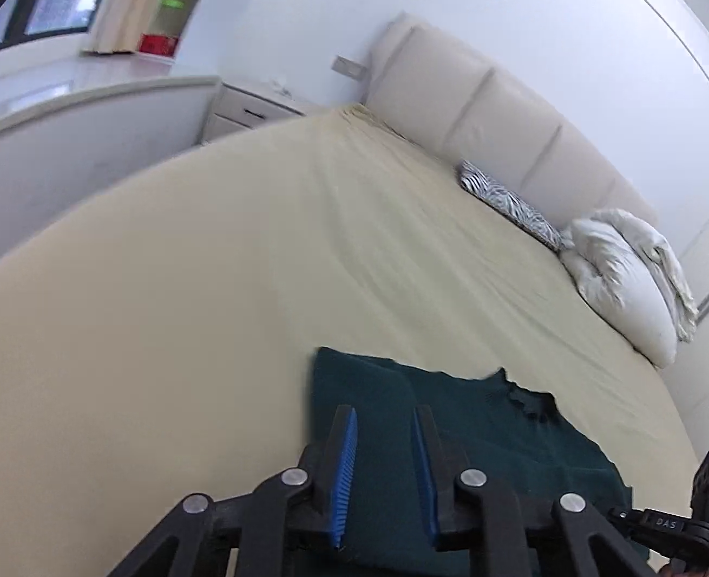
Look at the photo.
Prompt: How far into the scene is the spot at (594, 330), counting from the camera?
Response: 78.7cm

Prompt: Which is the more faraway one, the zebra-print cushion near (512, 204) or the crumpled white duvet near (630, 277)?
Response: The zebra-print cushion

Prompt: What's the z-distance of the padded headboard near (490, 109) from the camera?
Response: 141.3cm

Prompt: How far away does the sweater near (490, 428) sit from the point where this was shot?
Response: 27.9cm

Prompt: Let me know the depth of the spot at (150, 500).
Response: 12.3cm

